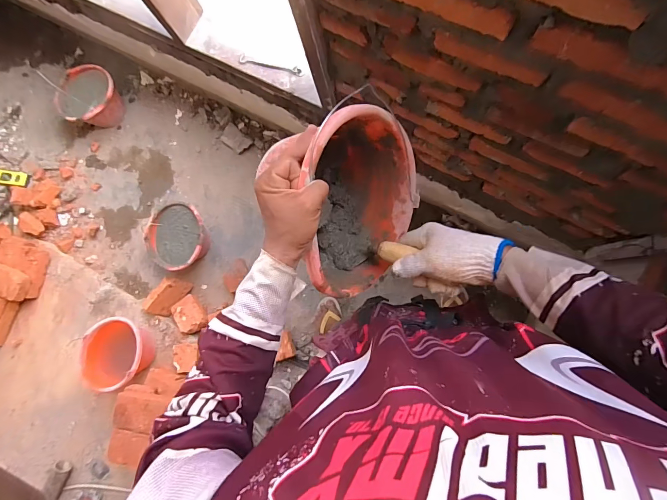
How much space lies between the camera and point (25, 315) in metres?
1.538

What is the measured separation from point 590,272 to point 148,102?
6.091ft

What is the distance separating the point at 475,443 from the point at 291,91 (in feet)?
3.480

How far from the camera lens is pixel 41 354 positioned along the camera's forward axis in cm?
154.0

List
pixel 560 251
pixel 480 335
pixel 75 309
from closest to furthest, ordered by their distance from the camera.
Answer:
pixel 480 335 → pixel 560 251 → pixel 75 309

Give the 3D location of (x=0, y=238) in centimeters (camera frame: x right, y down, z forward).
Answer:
(-148.3, -5.3, 157.7)

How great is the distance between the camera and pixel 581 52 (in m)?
0.450

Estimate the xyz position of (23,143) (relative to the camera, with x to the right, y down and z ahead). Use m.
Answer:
(-1.508, -0.516, 1.722)

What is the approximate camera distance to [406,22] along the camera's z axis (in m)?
0.560

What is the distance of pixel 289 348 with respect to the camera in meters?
1.356

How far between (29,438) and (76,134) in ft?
4.410

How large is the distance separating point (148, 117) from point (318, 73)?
3.847 ft

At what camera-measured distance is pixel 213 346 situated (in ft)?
1.201

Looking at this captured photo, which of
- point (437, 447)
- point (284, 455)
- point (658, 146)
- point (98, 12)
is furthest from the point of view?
point (98, 12)

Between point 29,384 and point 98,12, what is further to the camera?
point 29,384

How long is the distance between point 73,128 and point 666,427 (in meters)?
2.144

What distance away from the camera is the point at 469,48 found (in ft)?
1.780

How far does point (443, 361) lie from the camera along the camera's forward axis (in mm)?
319

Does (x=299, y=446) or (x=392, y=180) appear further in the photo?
(x=392, y=180)

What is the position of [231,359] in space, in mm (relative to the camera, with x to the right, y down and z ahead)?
(-105, 113, 364)

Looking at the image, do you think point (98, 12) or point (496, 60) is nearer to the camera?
point (496, 60)

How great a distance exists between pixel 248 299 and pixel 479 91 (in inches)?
21.46

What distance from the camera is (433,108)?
2.524ft
